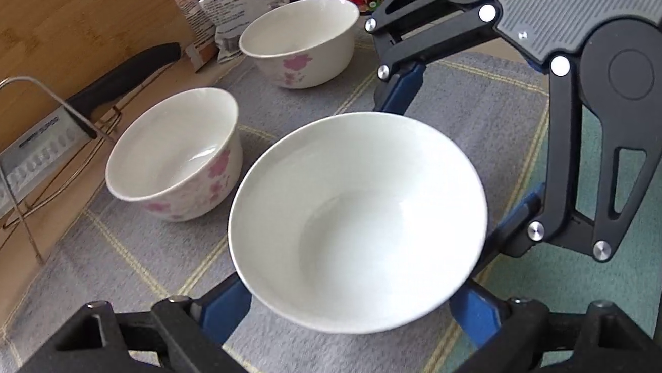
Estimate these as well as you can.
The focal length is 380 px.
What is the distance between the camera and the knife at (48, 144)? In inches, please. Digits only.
9.9
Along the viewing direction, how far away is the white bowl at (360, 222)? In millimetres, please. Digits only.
183
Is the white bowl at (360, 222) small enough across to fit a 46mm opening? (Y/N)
N
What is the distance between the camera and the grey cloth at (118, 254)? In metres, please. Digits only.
0.252
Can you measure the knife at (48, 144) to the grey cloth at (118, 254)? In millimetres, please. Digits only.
125
